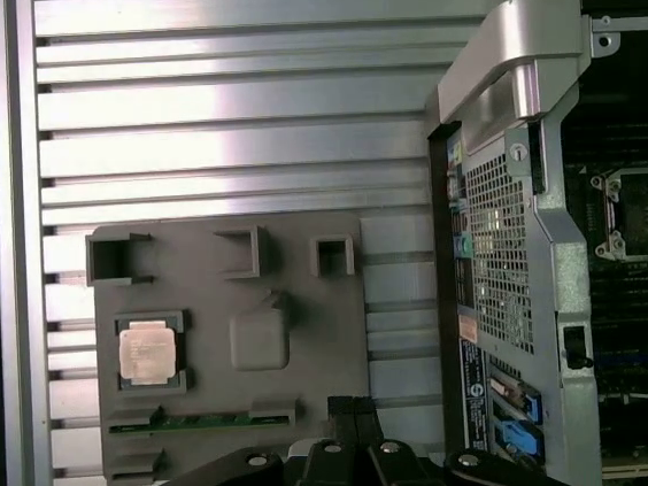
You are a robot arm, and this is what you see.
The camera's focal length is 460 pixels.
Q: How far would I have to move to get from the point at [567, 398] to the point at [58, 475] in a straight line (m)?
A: roughly 0.39m
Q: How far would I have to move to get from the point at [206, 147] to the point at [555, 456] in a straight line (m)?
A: roughly 0.32m
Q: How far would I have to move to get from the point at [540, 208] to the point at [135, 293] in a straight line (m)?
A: roughly 0.30m
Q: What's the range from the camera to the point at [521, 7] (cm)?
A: 21cm or so.
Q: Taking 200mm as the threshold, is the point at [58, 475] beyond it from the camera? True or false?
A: true
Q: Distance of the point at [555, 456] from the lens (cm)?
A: The depth is 22cm.
